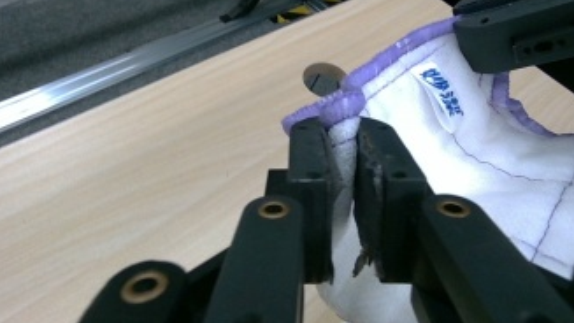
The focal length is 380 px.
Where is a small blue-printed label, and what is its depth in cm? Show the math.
Location: (439, 90)
Edges: (424, 64), (457, 124)
Apparent size = √((457 − 424)² + (124 − 64)²) = 68 px
Real size ≈ 2.4 cm
Depth = focal length × real size ÷ apparent size = 380 × 2.4 ÷ 68 = 13.4 cm
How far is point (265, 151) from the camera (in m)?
0.32
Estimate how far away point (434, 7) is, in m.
0.51
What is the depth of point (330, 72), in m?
0.40
